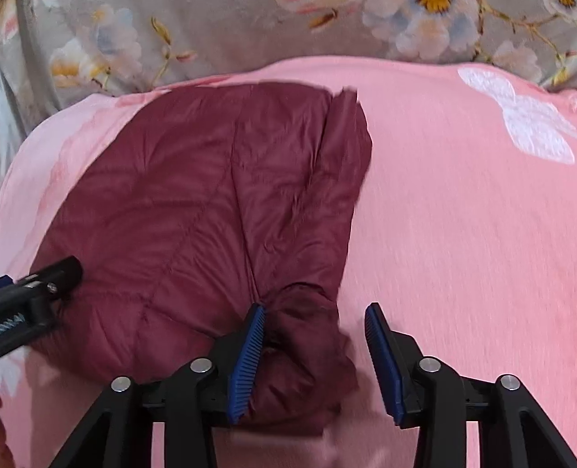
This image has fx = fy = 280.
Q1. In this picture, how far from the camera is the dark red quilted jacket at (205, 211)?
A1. 0.137 m.

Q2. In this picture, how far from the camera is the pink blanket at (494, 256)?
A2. 0.147 m.

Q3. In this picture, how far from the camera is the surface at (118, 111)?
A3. 0.458 m.

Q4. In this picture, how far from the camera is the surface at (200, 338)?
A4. 0.108 m.

